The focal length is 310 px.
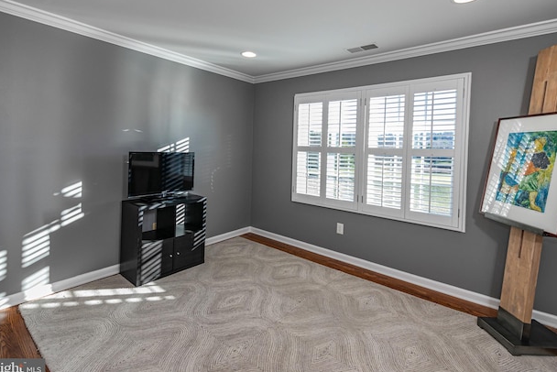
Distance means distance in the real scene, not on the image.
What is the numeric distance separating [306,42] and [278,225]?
2544mm

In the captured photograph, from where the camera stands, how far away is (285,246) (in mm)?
4442

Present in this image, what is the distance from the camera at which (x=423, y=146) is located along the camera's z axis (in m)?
3.18

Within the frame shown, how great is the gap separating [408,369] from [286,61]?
133 inches

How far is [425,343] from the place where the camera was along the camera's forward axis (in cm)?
232

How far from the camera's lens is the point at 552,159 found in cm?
219

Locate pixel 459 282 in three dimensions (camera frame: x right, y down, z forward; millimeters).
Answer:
(1769, 945, 3078)

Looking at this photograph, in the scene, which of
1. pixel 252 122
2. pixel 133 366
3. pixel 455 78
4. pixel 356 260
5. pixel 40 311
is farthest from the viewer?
pixel 252 122

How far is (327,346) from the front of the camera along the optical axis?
88.3 inches

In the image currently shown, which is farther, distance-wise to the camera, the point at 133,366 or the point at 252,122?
the point at 252,122

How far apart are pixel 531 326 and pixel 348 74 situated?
9.87 ft

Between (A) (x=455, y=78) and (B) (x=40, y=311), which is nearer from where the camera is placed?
(B) (x=40, y=311)

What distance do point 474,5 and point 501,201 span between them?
59.5 inches

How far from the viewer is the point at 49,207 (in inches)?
110

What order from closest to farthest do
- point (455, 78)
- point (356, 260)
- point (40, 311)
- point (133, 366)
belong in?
point (133, 366) < point (40, 311) < point (455, 78) < point (356, 260)

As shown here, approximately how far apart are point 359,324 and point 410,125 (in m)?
2.03

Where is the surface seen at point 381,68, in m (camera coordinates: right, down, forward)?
(1.16, -1.33, 3.52)

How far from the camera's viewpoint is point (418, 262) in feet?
10.9

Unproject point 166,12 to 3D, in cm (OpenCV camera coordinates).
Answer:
(-92, -142, 252)

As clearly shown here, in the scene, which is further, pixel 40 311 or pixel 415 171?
pixel 415 171

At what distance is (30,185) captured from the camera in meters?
2.66

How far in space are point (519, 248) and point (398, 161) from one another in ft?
4.33

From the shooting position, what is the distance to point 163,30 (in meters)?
2.92
